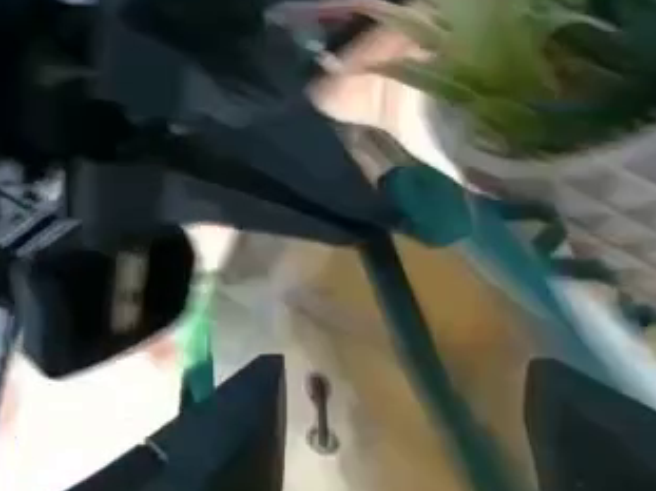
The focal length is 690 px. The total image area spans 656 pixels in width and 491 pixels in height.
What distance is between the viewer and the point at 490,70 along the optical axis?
0.197 m

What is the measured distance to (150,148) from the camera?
0.188 meters

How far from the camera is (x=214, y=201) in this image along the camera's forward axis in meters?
0.185

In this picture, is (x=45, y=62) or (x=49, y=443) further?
(x=49, y=443)

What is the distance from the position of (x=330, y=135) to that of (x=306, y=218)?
0.021 m

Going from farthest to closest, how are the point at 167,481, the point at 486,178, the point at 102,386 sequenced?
1. the point at 102,386
2. the point at 486,178
3. the point at 167,481

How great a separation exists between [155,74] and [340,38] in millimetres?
403

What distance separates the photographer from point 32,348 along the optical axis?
0.216 metres

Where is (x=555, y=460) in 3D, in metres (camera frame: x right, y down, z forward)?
(0.031, 0.029, 0.092)

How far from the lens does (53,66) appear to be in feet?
0.588

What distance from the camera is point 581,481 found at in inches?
3.30

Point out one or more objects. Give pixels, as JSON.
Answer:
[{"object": "dark strap", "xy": [414, 352]}]

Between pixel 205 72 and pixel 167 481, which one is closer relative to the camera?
pixel 167 481

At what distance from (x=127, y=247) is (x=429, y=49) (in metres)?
0.110

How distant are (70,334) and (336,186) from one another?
0.342ft

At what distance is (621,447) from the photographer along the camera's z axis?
0.074 m

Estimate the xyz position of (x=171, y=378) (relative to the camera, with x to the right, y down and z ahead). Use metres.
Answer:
(-0.107, 0.091, 0.471)

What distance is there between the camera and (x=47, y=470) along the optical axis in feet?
1.658
